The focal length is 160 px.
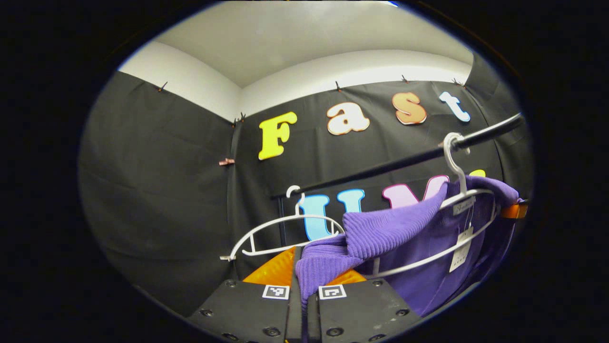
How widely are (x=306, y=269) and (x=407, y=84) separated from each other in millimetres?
1177

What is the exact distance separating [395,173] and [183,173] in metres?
1.128

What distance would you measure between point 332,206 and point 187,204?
2.624ft

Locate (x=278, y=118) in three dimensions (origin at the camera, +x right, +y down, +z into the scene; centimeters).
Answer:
(-18.2, -43.4, 98.3)

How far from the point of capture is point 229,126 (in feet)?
3.714

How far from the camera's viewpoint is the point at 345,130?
0.767 m

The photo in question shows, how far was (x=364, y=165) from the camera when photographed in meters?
0.685

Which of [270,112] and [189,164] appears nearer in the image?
[189,164]

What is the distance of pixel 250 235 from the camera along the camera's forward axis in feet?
1.018

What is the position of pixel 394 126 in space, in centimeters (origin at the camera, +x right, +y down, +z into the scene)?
(47.1, -27.9, 66.3)

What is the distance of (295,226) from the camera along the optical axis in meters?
0.749

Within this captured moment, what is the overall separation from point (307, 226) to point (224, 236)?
1.852 feet

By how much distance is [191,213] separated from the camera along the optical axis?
66.6 centimetres

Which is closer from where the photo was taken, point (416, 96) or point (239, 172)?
point (416, 96)

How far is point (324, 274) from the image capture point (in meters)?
0.081

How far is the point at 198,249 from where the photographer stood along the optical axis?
24.07 inches

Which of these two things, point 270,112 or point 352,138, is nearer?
point 352,138
